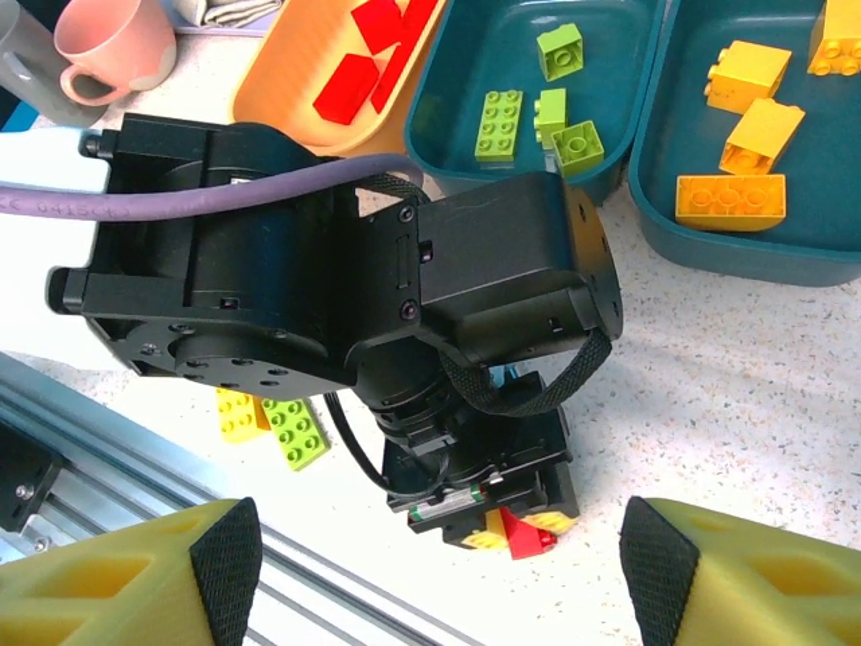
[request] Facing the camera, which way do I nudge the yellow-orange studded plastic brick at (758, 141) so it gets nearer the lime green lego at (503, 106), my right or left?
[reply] right
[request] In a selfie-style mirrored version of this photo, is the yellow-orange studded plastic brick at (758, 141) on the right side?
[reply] no
